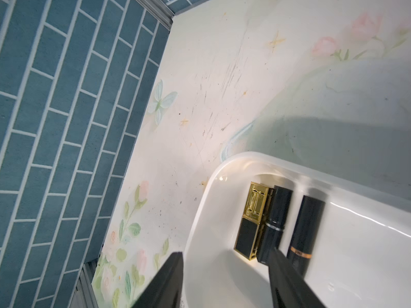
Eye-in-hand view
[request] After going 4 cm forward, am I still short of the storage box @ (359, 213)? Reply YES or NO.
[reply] YES
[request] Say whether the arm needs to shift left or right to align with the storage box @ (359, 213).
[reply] right
